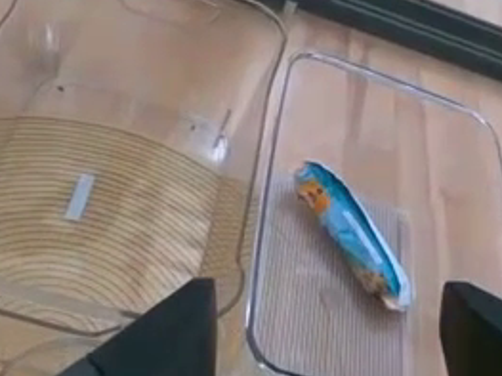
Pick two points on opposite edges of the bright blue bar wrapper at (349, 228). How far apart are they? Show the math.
Real size ≈ 12.7 cm
Edge pixels: (303, 163), (406, 308)
Size in pixels = √((406 − 303)² + (308 − 163)²) = 178 px
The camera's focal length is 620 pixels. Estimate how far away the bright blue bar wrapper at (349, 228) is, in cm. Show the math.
Depth = focal length × real size / size in pixels = 620 × 12.7 / 178 = 44.2 cm
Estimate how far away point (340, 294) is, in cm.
42.6
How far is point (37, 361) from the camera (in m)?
0.335
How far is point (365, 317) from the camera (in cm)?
42.2
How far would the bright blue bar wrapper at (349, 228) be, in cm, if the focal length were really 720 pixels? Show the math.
Depth = focal length × real size / size in pixels = 720 × 12.7 / 178 = 51.4 cm
